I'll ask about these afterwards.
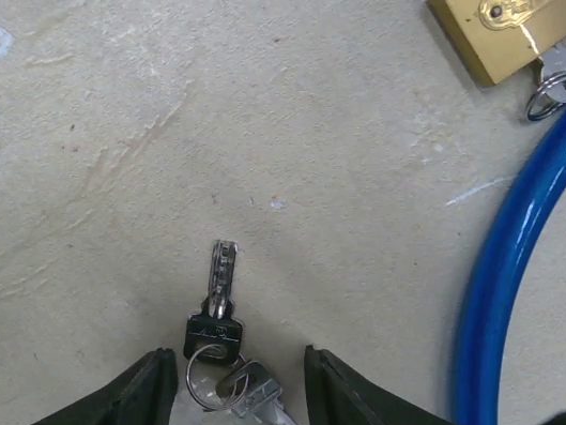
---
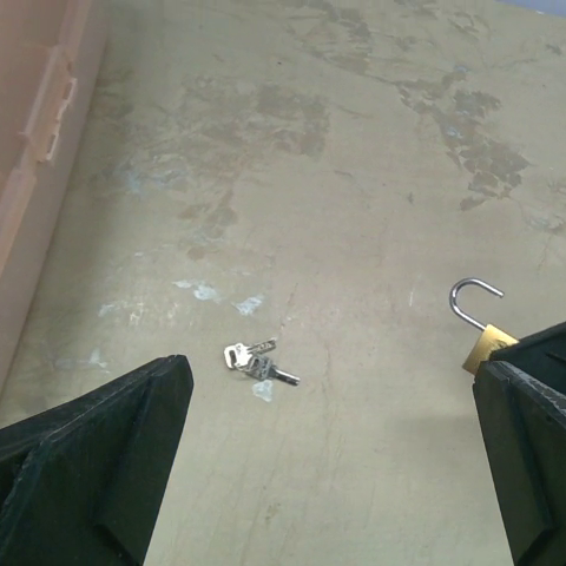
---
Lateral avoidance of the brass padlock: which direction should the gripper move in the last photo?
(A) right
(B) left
B
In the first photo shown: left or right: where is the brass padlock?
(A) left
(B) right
B
